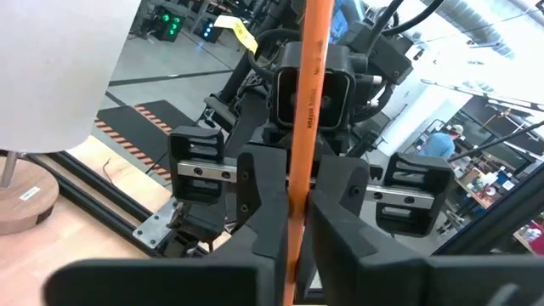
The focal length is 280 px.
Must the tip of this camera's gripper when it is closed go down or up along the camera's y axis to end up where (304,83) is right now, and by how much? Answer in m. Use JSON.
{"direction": "up", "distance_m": 0.042}

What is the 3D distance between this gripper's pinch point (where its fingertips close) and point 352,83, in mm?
95

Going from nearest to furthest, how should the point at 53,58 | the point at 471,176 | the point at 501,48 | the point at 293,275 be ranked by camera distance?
the point at 293,275 → the point at 53,58 → the point at 501,48 → the point at 471,176

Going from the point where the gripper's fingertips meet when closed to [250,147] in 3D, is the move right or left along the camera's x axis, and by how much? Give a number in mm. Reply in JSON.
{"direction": "left", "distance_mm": 25}

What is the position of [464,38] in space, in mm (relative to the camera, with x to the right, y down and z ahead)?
(3025, -1858, 4326)

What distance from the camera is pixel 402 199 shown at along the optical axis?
0.587 feet

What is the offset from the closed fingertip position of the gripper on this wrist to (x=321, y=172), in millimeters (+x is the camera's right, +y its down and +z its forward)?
(18, -9, 51)

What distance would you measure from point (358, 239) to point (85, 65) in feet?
1.222

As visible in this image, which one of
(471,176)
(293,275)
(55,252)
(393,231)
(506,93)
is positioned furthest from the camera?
(471,176)

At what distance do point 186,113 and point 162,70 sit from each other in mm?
1035

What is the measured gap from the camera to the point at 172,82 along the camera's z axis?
3454 millimetres

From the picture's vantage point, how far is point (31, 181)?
0.464m

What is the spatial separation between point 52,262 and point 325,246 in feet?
1.678

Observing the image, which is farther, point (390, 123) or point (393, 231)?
point (390, 123)

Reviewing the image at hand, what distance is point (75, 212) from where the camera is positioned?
50.4cm

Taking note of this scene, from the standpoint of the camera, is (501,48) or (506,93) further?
(506,93)

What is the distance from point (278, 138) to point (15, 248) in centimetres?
46.8

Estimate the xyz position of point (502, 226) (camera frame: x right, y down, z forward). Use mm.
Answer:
(334, 104, 397)

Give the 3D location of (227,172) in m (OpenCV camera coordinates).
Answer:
(-0.033, 0.012, 0.194)

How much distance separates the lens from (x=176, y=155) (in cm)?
19.2

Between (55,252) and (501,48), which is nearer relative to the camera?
(55,252)

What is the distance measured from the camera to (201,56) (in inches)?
204.55

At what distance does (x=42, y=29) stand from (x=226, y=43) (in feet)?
19.709

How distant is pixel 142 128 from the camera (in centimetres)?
231.0

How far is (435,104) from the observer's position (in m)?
4.812

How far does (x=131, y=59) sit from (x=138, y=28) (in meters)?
1.070

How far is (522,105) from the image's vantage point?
169.16 inches
